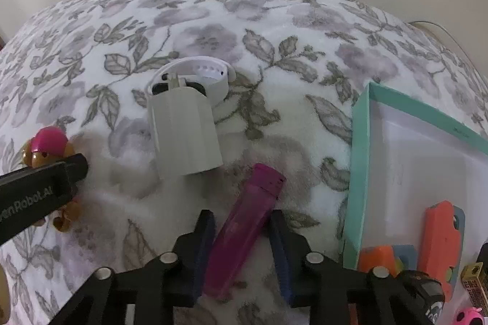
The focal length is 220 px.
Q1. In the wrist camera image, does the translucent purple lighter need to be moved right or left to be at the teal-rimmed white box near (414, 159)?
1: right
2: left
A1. 1

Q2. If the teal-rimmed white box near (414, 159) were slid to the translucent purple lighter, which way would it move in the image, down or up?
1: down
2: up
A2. 1

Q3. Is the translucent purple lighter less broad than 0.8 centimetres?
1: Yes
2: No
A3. 2

